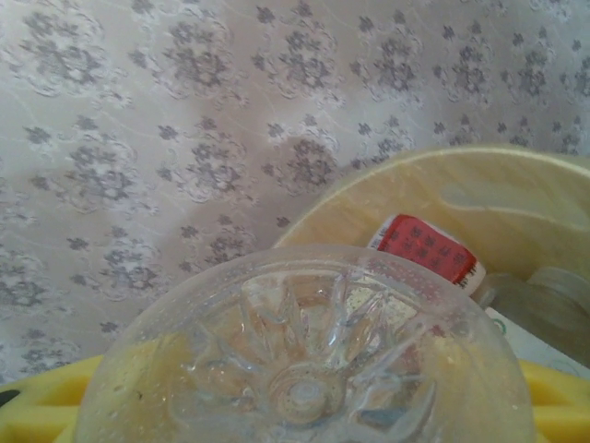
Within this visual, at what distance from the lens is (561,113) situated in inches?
16.45

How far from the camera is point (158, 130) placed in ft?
0.911

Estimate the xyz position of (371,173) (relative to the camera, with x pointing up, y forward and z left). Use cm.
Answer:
(3.3, 24.6, -4.9)

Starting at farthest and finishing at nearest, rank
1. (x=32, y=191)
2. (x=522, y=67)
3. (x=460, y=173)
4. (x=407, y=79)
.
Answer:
(x=522, y=67) > (x=407, y=79) > (x=32, y=191) > (x=460, y=173)

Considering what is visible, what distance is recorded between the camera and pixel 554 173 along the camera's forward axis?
0.532 feet

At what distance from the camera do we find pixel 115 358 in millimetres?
70

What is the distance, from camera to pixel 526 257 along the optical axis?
243 mm

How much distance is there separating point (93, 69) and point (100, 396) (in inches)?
10.03

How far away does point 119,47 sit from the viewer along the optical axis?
24.8 cm

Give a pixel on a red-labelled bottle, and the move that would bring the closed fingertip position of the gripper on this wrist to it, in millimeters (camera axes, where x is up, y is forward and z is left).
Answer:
[429, 250], offset (19, 115, -73)

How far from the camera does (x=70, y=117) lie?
0.834 ft

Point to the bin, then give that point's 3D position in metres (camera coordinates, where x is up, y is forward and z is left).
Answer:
(415, 185), at (0.024, 0.238, -0.076)

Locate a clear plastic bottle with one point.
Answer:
[304,361]

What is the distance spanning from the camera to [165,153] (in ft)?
0.938

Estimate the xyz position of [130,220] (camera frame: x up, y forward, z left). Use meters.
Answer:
(0.002, 0.296, 0.139)

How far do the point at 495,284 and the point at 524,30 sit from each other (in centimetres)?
27.7

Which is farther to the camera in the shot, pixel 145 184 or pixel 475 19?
pixel 475 19

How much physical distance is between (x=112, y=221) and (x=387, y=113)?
10.24 inches

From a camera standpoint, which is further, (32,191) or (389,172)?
(32,191)

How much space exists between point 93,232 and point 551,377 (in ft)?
1.016
